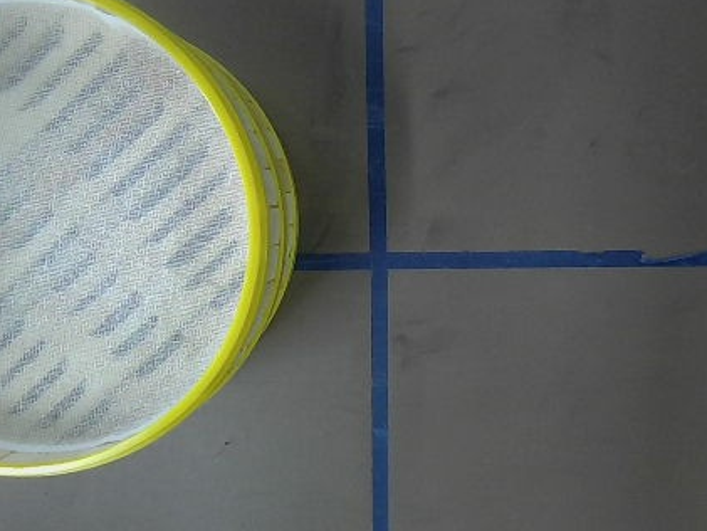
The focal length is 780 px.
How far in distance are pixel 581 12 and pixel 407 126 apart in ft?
0.382

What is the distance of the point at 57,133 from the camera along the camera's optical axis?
14.55 inches

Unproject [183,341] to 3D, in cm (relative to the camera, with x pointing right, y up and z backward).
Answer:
(-8.0, -3.6, -37.5)

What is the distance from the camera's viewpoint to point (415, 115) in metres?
0.443

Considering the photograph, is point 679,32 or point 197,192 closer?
point 197,192

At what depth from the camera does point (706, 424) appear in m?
0.450

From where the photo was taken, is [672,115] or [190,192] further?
[672,115]

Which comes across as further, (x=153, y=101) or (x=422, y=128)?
(x=422, y=128)

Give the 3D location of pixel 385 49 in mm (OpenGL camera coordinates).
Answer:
(18, 121, -440)

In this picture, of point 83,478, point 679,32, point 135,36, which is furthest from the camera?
point 83,478

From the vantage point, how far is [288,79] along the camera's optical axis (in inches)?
17.54

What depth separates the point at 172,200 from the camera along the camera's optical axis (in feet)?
1.210

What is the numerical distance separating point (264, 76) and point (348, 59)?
1.90 inches

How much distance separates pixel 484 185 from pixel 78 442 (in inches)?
9.98

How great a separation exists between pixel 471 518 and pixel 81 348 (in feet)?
0.811

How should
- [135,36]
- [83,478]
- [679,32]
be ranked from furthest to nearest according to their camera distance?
[83,478]
[679,32]
[135,36]

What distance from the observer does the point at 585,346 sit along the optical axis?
0.450 metres

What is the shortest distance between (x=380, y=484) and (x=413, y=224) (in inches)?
6.27

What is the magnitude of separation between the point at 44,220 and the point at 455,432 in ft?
0.833

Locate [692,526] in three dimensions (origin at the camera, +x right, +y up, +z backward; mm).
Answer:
(207, -160, -458)

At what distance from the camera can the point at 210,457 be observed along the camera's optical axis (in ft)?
1.552

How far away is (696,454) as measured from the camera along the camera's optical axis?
0.453 meters

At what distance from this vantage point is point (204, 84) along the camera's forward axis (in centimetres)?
32.5
